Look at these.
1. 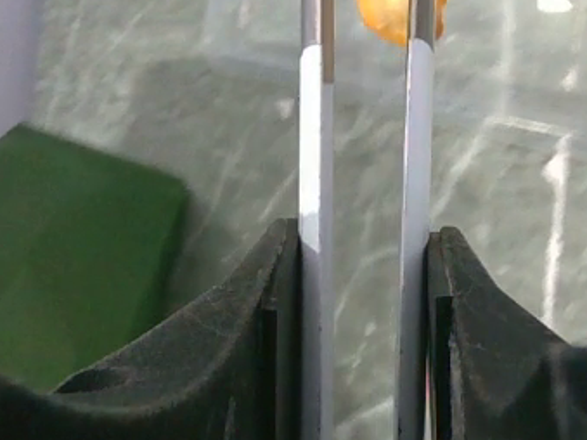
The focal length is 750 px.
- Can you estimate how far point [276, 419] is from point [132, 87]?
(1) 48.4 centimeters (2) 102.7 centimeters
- 1
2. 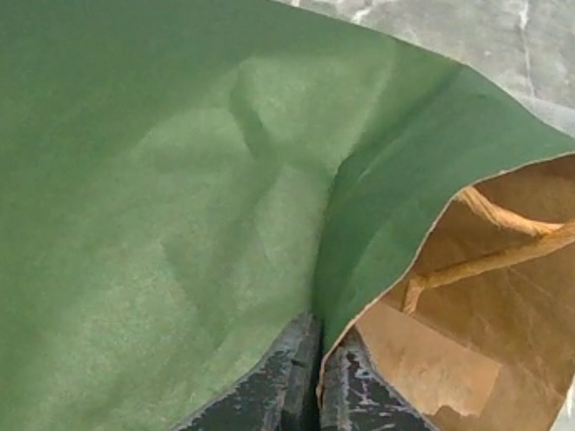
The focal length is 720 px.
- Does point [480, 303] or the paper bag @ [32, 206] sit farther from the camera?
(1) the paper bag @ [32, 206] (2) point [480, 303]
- 1
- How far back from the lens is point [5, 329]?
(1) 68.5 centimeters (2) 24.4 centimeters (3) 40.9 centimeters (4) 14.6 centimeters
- 2
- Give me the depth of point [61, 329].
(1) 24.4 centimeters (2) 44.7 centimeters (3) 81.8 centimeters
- 1
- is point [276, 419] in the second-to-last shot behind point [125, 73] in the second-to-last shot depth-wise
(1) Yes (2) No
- 2
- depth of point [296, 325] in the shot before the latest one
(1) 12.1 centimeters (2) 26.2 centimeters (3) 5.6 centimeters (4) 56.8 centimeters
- 1
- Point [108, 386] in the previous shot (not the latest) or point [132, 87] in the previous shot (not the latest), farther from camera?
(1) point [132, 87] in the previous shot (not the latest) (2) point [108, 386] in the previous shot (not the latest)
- 1
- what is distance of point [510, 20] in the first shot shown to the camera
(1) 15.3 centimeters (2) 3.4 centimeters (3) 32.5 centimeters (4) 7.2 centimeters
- 3
